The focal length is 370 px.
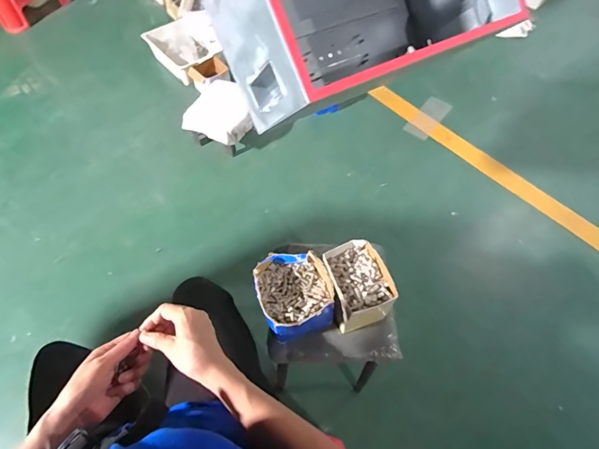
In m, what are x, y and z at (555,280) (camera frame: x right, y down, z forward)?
(0.906, 0.198, 1.276)

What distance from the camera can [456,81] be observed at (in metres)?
2.019

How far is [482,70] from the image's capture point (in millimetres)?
1981

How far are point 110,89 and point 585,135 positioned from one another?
2.268 metres

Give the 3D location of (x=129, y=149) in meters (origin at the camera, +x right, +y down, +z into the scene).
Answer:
(-0.719, -0.318, 1.614)

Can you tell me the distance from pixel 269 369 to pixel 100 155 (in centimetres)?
115.6

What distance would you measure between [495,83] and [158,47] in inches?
68.36

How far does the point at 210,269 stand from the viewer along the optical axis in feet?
4.360

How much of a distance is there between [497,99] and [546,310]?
3.780ft

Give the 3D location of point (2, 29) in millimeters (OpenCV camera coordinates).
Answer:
(-1520, -1001, 1978)

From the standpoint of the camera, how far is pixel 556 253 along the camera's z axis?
4.289 feet

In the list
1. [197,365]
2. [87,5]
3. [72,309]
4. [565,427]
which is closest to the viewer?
[197,365]

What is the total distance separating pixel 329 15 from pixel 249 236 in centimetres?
77.7

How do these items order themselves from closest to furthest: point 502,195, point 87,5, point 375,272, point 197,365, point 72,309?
1. point 197,365
2. point 375,272
3. point 72,309
4. point 502,195
5. point 87,5

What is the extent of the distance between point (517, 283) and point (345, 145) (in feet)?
2.905

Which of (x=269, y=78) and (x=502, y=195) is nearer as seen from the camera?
(x=269, y=78)

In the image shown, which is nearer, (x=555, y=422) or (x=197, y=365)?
(x=197, y=365)

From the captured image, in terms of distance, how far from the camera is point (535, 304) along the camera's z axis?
4.222ft

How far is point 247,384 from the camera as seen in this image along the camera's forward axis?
0.442 meters

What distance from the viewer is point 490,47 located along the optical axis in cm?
205.9

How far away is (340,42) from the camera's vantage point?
3.046ft

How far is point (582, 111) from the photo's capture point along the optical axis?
171.0cm

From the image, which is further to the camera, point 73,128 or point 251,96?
point 73,128
